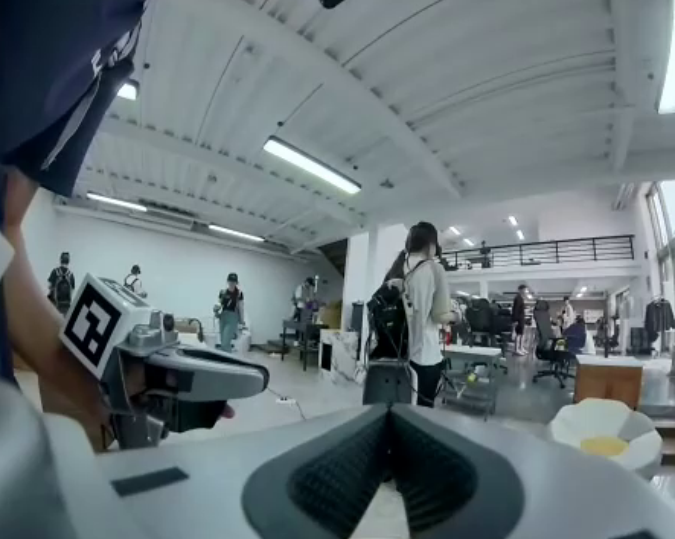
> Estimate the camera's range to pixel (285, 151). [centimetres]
220.9 centimetres
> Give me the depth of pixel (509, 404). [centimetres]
187.5 centimetres
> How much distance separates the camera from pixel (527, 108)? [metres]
1.355 metres
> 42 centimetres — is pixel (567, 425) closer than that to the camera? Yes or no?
no
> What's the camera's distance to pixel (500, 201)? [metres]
2.388 metres
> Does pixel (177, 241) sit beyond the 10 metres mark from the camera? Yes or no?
no
